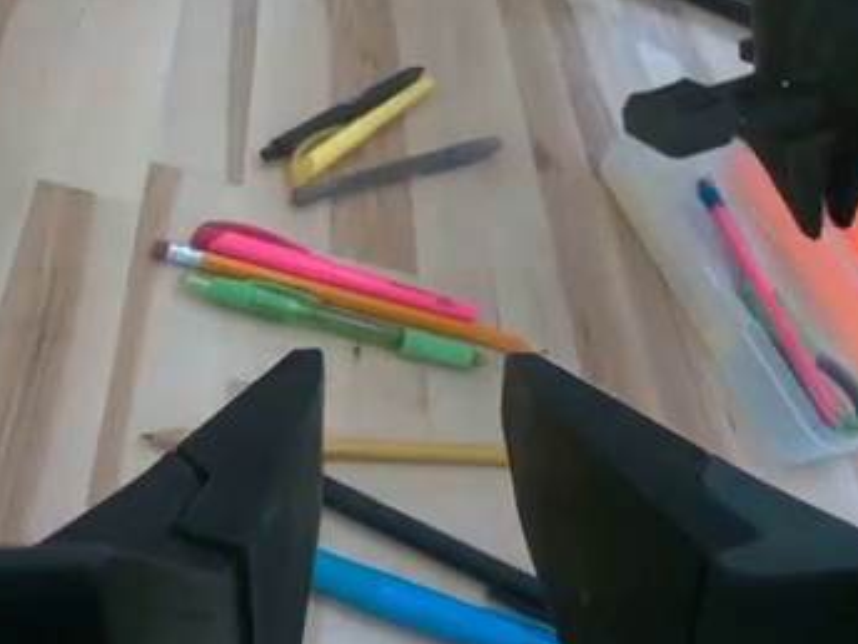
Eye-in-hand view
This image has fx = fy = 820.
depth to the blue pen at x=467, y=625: 28.2 cm
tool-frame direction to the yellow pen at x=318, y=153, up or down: down
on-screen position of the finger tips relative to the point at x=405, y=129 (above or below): below
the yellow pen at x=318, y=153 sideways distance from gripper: 2.2 cm left
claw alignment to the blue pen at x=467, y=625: 3.3 cm right, 16.8 cm down
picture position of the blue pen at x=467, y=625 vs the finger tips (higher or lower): lower
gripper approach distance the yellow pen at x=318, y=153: 29.1 cm
